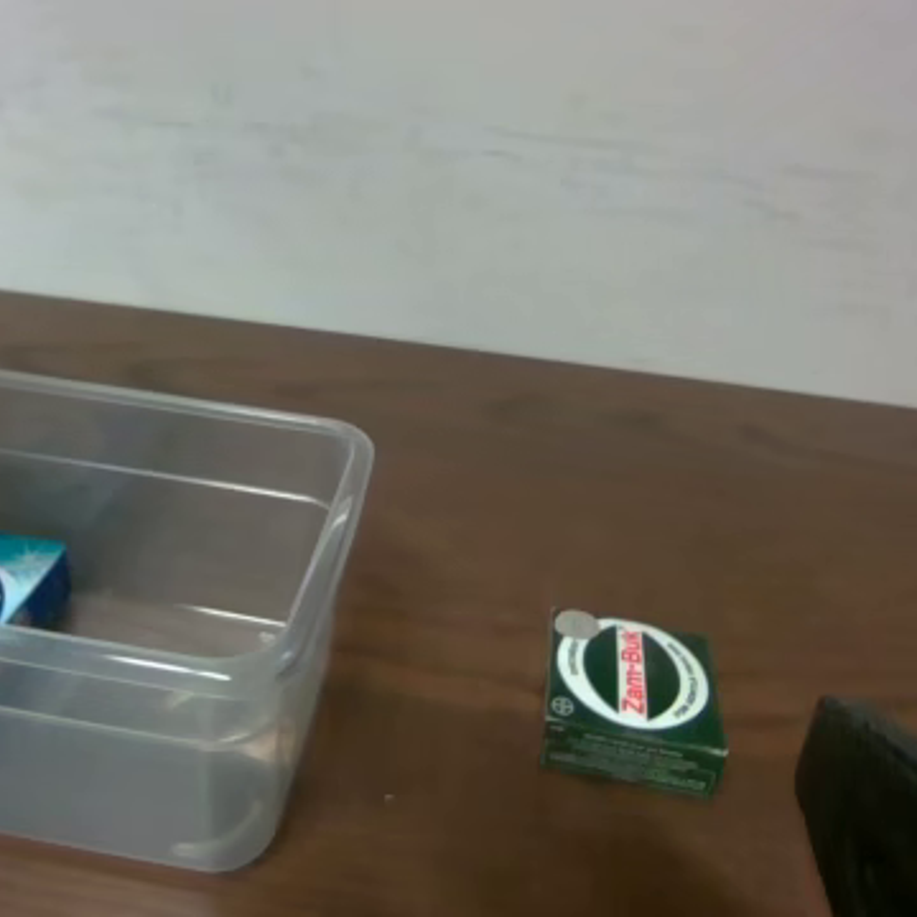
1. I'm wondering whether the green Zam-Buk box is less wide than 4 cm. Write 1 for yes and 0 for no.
0
